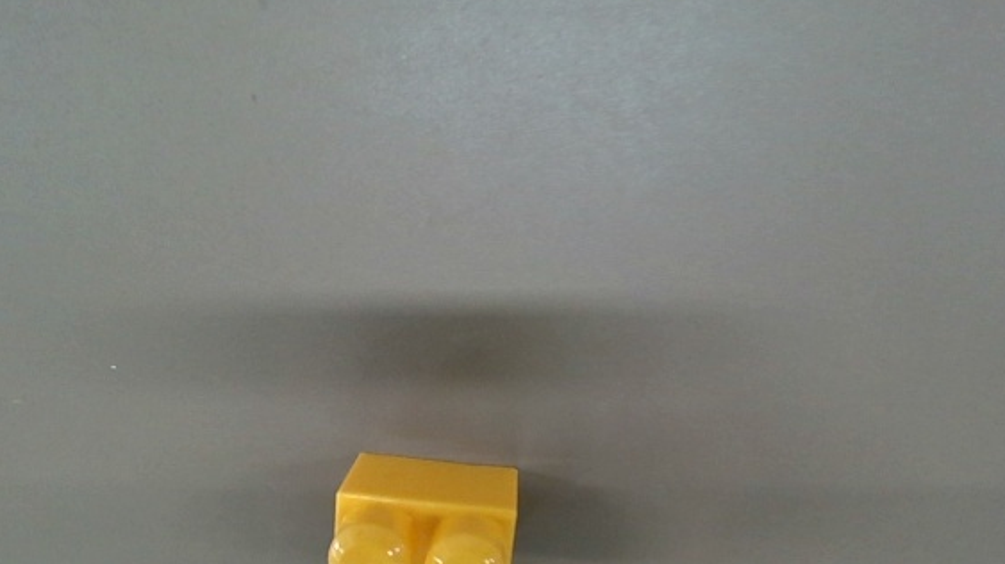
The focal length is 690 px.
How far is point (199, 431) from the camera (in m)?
0.27
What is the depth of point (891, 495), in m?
0.27
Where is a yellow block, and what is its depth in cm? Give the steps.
Position in the image: (423, 530)
Edges: (333, 521), (515, 540)
Span in the image = √((515 − 333)² + (540 − 521)²) = 183 px
Real span ≈ 6.2 cm
Distance from the camera = focal length × real span / span in the image = 690 × 6.2 / 183 = 23.4 cm
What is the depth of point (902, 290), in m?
0.26
